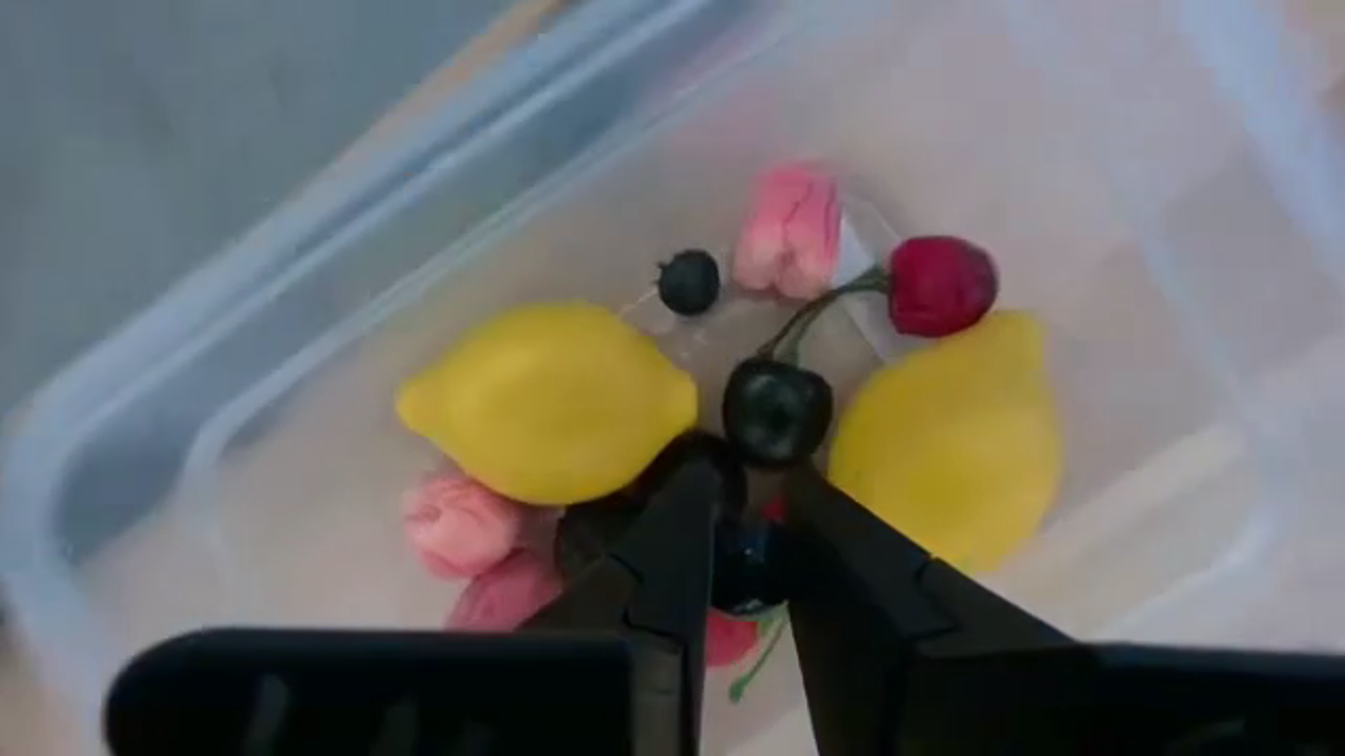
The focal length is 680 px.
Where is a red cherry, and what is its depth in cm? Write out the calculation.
Position in the image: (940, 284)
Endpoints: (887, 286), (997, 286)
Span in the image = 997 - 887 = 110 px
Actual span ≈ 2.3 cm
Depth = focal length × actual span / span in the image = 680 × 2.3 / 110 = 14.2 cm
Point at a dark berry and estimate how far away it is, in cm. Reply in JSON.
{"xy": [776, 410], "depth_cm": 15.3}
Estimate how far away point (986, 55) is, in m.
0.172
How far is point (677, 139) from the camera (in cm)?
17.9
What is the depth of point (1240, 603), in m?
0.171
